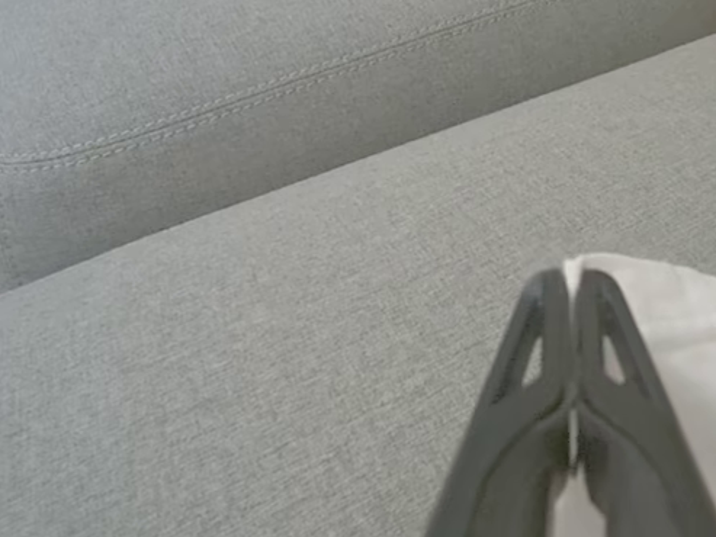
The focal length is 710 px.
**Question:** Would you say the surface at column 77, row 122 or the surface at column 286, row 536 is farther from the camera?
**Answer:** surface at column 77, row 122

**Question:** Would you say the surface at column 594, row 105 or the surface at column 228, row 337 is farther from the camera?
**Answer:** surface at column 594, row 105

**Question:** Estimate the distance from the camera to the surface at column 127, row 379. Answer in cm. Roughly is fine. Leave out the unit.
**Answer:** 28

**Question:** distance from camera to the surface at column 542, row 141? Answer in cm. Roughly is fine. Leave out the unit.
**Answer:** 32

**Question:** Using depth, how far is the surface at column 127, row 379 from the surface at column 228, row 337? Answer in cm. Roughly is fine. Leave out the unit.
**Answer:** 4

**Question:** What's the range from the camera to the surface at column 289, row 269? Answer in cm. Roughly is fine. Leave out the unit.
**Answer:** 30

